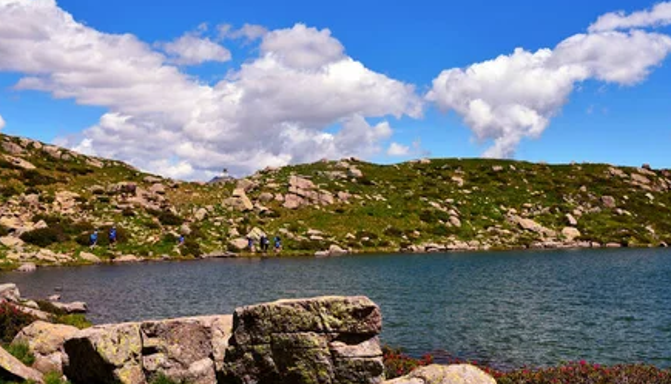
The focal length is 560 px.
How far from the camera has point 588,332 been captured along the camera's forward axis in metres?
34.8

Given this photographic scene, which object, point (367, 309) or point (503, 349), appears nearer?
point (367, 309)

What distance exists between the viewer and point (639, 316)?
129 ft

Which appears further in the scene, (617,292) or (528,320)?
(617,292)

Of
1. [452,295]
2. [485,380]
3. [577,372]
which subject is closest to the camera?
[485,380]

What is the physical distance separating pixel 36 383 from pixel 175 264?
2211 inches

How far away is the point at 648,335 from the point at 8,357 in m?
33.4

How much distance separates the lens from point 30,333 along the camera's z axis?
23677mm

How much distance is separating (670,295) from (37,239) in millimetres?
71800

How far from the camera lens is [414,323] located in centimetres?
3740

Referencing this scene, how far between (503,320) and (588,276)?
97.6 feet

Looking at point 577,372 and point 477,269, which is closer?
point 577,372

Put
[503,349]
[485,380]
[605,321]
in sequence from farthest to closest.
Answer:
[605,321] > [503,349] > [485,380]

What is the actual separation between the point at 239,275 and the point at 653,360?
44292 millimetres

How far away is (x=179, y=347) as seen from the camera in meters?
19.4

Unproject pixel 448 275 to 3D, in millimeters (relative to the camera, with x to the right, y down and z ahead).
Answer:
(12806, 9493, 63722)

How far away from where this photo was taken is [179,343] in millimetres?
19455

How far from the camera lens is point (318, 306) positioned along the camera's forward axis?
16925 millimetres

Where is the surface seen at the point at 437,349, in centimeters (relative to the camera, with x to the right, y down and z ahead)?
(557, 861, 3061)

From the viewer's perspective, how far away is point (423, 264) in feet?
249

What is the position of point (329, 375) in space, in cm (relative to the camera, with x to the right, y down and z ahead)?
(-18, 547, 1670)

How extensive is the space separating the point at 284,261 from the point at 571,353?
2123 inches

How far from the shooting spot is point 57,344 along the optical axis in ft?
76.2
